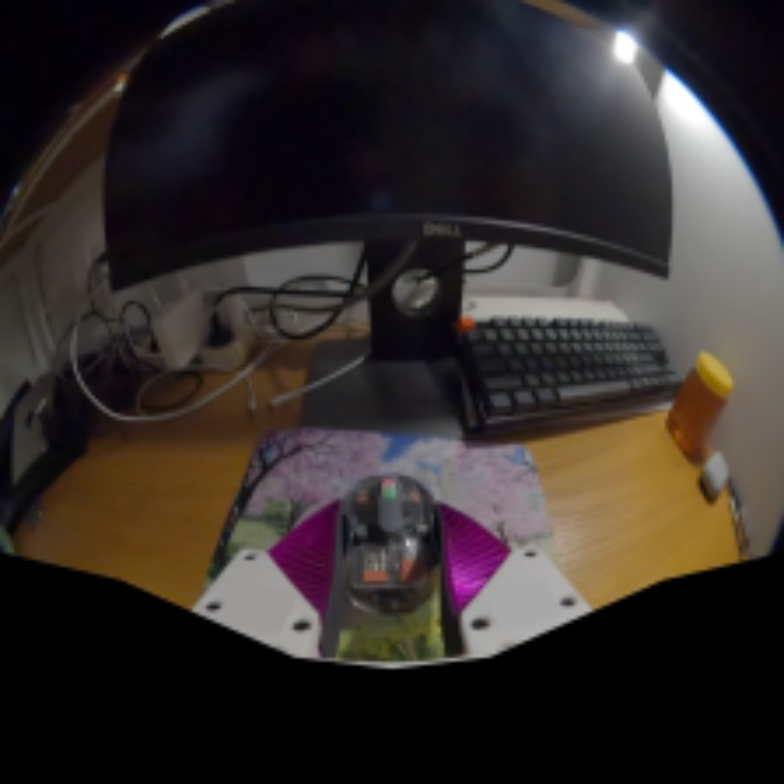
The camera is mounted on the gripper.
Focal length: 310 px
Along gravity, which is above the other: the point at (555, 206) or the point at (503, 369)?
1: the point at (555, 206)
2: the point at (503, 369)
1
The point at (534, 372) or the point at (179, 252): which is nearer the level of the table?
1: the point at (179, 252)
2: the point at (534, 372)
2
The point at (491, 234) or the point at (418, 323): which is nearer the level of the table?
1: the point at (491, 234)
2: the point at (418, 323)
2
